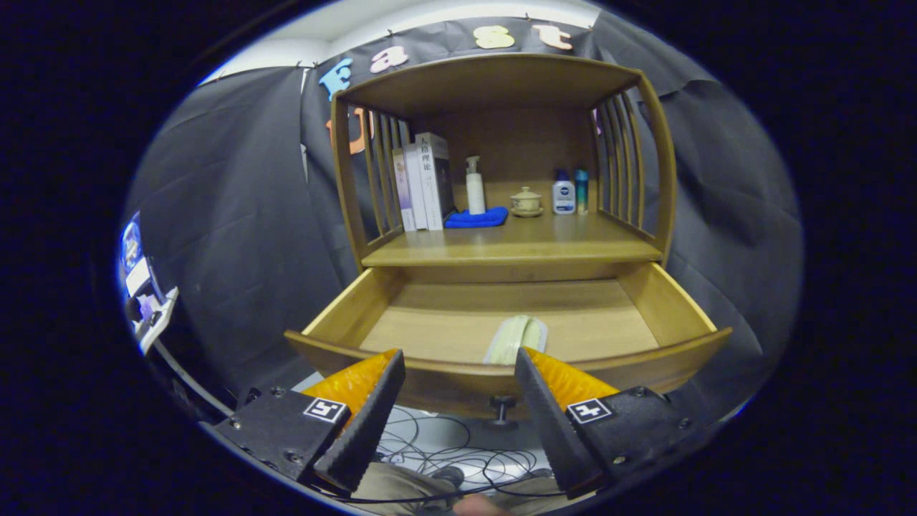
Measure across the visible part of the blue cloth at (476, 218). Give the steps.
Physical size ≈ 14.7 cm
Edge pixels: (446, 222), (507, 215)
Size in the image = sqrt((507 - 446)^2 + (222 - 215)^2) = 61 px
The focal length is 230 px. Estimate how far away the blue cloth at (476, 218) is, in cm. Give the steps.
Depth = focal length * physical size / size in the image = 230 * 14.7 / 61 = 55.4 cm
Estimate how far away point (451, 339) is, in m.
0.339
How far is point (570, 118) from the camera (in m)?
0.460
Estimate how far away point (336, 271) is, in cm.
109.3
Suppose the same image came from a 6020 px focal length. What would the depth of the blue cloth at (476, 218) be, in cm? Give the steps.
Depth = focal length * physical size / size in the image = 6020 * 14.7 / 61 = 1450.7 cm
